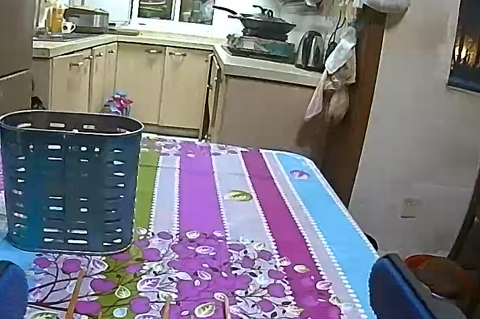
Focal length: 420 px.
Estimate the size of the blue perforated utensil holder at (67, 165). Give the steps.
Real span: about 15.6 cm
Edge pixels: (64, 251), (71, 113)
Span in pixels = sqrt((71 - 64)^2 + (251 - 113)^2) = 138 px
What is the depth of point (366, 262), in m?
0.478
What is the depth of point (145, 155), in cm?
75.0
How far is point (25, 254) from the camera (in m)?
0.414
